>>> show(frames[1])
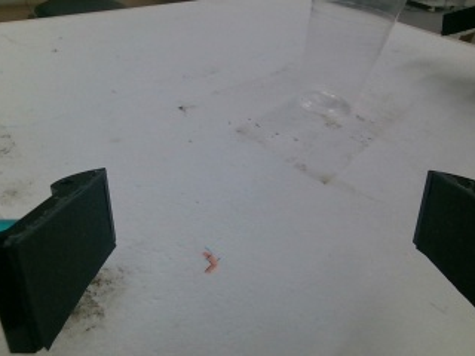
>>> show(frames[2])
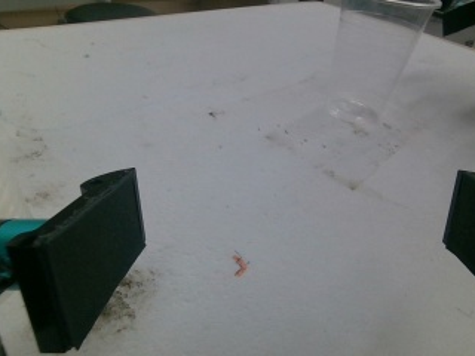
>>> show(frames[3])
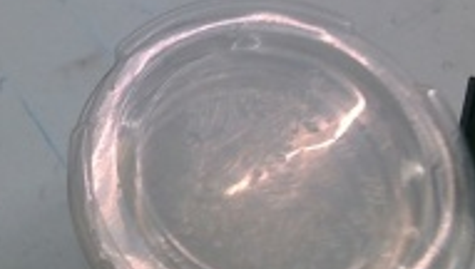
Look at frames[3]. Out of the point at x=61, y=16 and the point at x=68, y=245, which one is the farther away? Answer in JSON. {"value": "point at x=61, y=16"}
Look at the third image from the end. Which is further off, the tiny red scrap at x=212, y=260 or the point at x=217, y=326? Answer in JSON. {"value": "tiny red scrap at x=212, y=260"}
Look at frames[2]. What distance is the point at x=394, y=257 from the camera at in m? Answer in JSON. {"value_m": 0.158}
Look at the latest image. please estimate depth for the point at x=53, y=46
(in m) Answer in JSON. {"value_m": 0.293}
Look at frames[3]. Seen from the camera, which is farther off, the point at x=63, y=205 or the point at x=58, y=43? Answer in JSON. {"value": "point at x=58, y=43"}
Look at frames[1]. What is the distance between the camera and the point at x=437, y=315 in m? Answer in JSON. {"value_m": 0.141}
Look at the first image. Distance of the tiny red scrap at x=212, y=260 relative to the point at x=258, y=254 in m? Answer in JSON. {"value_m": 0.022}
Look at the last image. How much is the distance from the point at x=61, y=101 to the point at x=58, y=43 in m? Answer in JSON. {"value_m": 0.039}
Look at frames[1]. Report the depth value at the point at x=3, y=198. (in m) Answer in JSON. {"value_m": 0.159}
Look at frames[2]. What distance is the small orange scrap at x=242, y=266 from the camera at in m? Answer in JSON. {"value_m": 0.148}
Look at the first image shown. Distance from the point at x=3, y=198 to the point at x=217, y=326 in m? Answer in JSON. {"value_m": 0.124}
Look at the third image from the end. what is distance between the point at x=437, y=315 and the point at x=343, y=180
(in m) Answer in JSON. {"value_m": 0.089}
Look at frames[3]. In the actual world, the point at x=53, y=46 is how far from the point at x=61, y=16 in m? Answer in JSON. {"value_m": 0.022}
